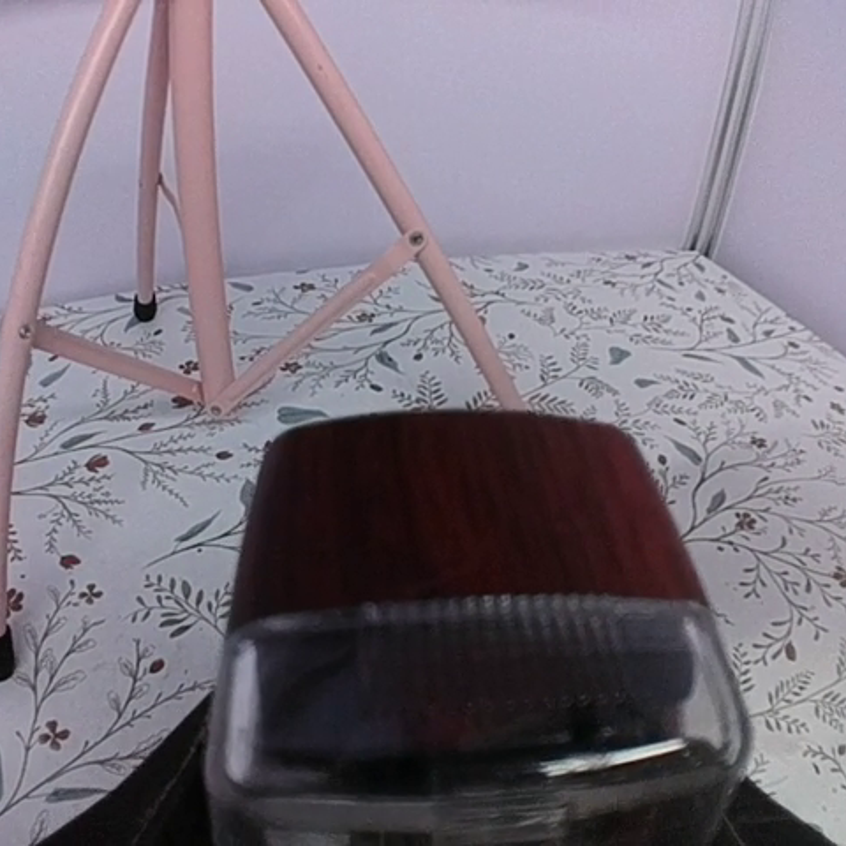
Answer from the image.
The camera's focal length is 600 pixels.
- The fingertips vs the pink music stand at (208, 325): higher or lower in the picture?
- lower
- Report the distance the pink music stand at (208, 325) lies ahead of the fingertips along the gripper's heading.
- ~214 millimeters
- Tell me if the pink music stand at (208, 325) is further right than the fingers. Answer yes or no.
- no
